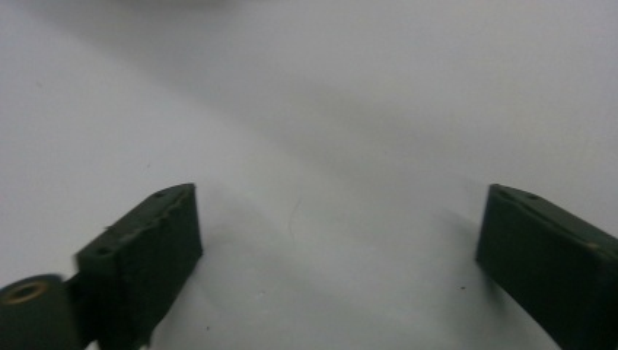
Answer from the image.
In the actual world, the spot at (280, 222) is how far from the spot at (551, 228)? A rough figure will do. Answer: 7 centimeters
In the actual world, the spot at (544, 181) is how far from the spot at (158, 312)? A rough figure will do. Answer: 13 centimeters
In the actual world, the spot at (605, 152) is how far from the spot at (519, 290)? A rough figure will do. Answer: 9 centimeters
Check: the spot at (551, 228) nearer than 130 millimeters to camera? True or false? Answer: True
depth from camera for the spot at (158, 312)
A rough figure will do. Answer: 7 centimeters
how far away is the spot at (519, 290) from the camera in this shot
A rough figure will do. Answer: 7 centimeters
